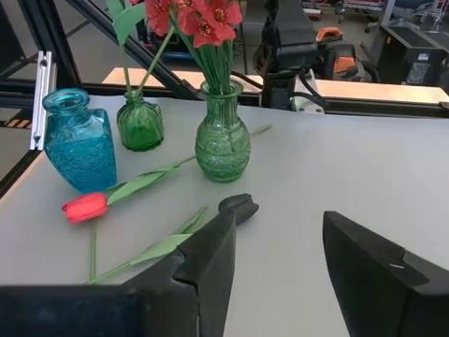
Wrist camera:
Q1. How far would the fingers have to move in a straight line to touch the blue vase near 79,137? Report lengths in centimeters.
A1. 30.4cm

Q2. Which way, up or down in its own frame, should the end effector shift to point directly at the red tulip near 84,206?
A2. down

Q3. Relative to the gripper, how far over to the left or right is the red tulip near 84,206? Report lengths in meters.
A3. 0.200m to the left

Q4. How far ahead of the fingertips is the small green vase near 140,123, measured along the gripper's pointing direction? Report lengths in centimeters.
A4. 33.8cm

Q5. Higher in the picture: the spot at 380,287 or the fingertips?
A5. the fingertips

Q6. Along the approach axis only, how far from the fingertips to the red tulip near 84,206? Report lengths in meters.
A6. 0.205m

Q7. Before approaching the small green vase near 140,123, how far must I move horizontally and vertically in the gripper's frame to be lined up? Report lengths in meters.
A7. 0.175m to the left and 0.034m down

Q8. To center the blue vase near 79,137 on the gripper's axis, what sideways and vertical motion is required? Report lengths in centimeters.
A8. 20.2cm to the left and 2.6cm down

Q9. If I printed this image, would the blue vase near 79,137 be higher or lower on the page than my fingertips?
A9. higher

